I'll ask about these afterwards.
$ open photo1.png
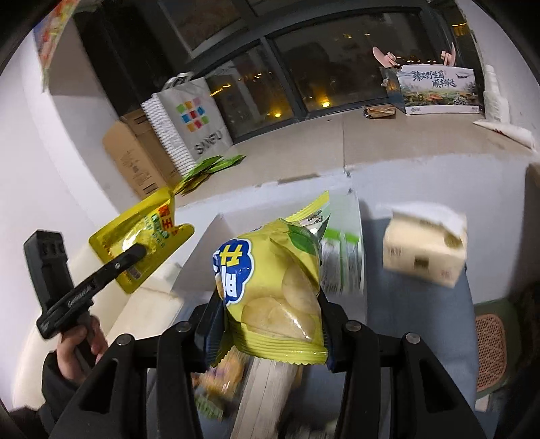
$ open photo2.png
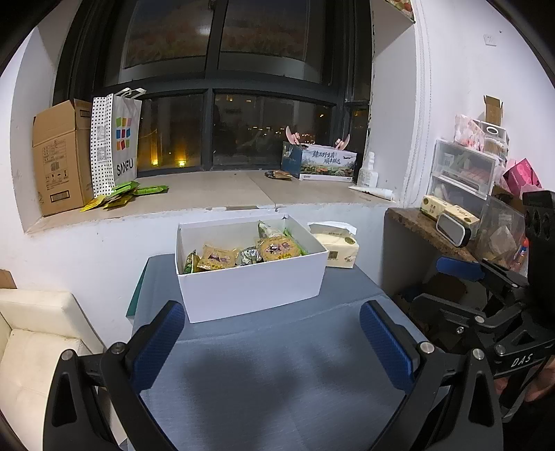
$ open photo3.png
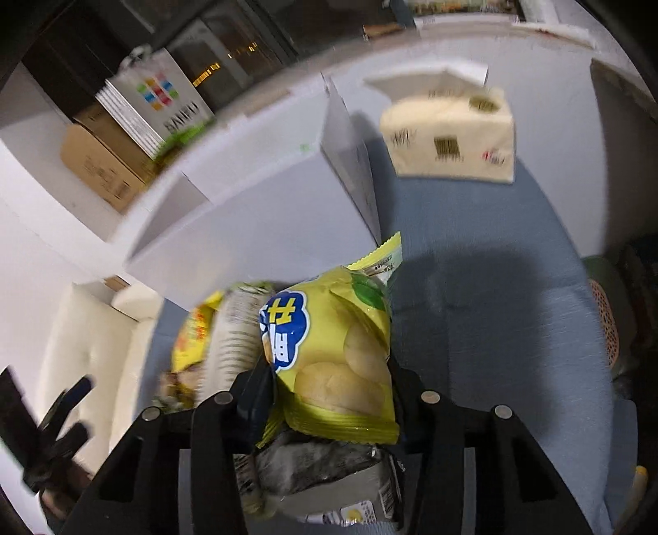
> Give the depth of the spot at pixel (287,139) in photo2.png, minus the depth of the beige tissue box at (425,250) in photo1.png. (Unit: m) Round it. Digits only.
0.83
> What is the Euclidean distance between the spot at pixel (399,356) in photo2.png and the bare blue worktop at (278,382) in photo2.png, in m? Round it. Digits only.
0.28
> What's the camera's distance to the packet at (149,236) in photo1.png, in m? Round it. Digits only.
0.21
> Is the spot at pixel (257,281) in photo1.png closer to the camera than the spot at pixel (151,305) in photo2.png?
Yes
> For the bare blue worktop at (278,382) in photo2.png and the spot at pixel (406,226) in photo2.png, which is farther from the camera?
spot at pixel (406,226) in photo2.png
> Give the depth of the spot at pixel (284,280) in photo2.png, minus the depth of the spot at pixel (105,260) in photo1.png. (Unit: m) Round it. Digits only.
0.21
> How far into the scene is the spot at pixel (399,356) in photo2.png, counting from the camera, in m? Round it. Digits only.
0.07
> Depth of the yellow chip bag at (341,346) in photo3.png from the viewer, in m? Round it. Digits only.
0.08
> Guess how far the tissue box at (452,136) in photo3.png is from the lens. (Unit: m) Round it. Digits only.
0.18
